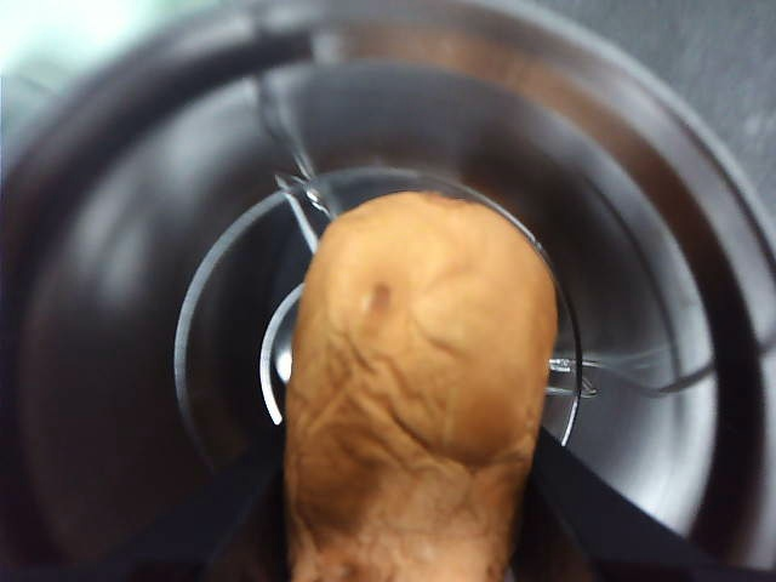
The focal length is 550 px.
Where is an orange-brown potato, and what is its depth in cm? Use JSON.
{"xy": [418, 377], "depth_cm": 8.5}
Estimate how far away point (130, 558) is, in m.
0.068
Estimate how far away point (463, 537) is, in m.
0.081
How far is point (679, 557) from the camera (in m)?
0.067
